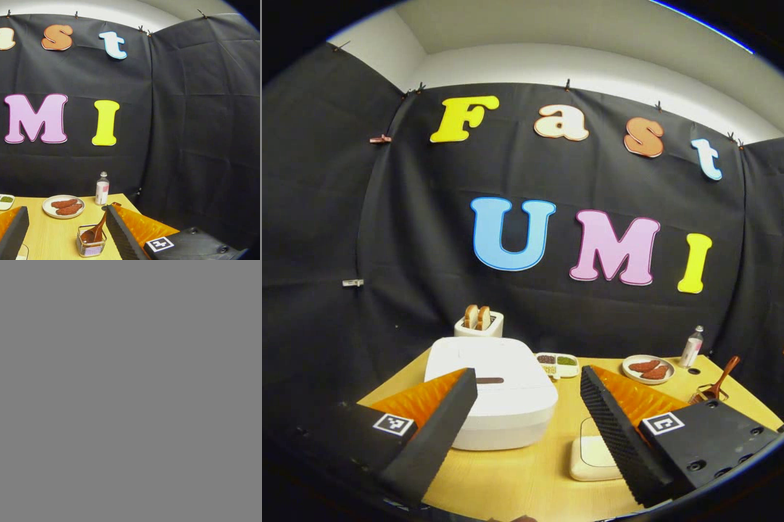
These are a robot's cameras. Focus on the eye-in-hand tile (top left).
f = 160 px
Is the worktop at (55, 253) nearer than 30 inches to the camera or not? yes
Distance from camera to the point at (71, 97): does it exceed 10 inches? yes
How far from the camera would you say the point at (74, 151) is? 33.8 inches
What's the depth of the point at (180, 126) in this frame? 38.8 inches
